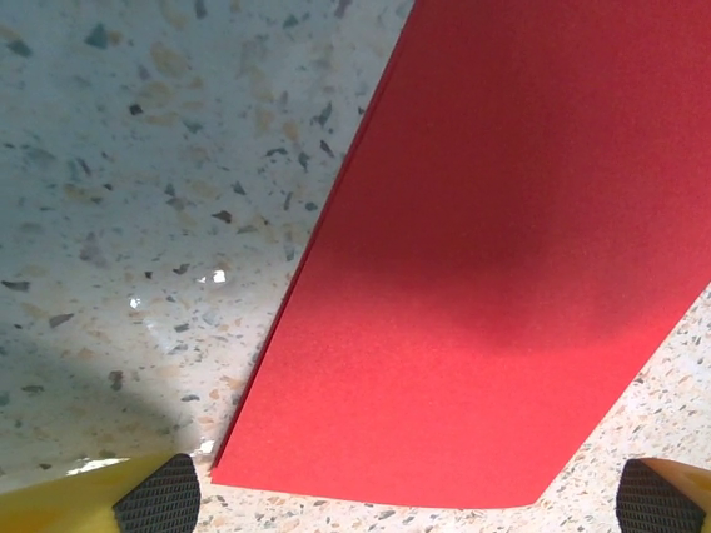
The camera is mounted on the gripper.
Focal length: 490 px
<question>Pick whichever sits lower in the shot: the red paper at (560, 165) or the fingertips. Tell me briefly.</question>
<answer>The fingertips are lower in the shot.</answer>
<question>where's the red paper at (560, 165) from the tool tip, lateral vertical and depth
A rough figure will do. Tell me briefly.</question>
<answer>Should be 0.03 m right, 0.05 m up and 0.02 m forward.</answer>
